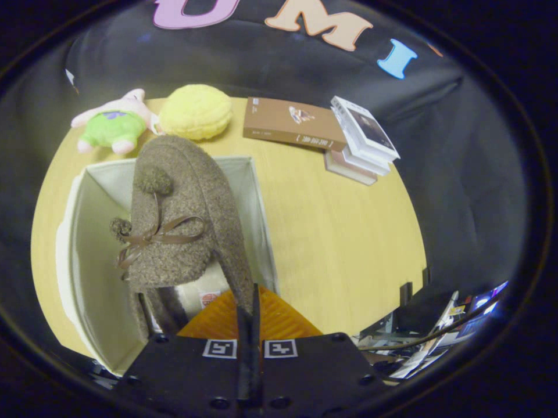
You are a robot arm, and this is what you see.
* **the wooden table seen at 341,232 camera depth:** 42.1 cm
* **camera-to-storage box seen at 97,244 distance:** 15.0 cm
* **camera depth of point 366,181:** 51.7 cm
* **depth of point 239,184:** 22.6 cm
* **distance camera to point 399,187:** 60.8 cm
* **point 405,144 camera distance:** 98.0 cm
